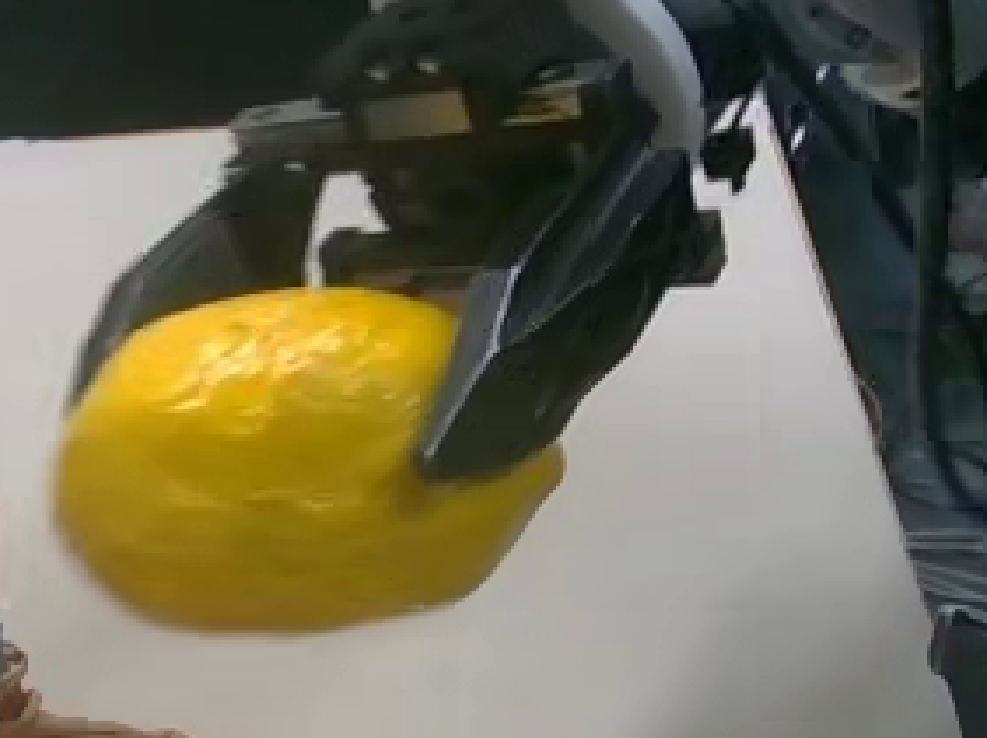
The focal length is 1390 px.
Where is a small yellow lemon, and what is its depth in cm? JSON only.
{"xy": [236, 484], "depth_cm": 17.7}
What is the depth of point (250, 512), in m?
0.178
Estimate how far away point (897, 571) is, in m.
0.431
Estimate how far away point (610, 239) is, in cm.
19.8
